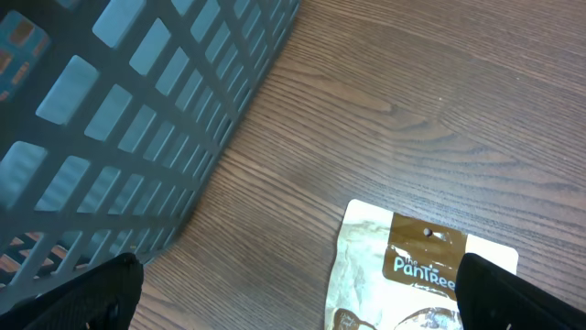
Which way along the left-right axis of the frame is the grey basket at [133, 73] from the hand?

Left.

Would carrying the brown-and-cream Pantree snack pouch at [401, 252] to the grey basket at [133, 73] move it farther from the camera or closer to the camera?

Closer.

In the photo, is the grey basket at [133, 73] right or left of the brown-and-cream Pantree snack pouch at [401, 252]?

Left.

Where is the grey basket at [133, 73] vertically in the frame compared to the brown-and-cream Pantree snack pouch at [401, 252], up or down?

Up.

